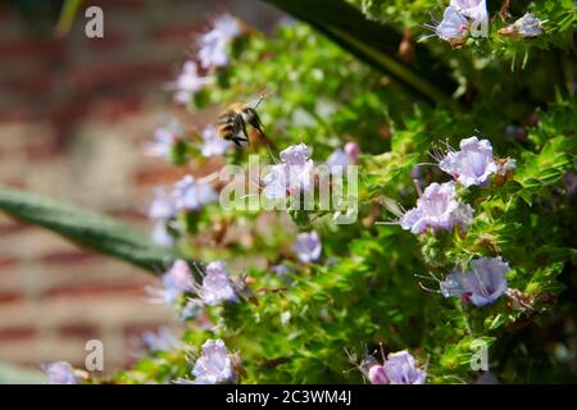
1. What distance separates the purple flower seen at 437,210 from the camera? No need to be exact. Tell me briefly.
The camera is 17 inches from the purple flower seen at 437,210.
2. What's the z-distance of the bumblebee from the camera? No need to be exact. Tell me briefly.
Estimated at 21 inches.
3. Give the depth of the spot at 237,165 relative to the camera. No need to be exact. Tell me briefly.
About 21 inches.
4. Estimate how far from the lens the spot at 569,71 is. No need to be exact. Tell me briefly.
Roughly 21 inches.
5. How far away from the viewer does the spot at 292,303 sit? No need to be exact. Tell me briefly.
19 inches, roughly.
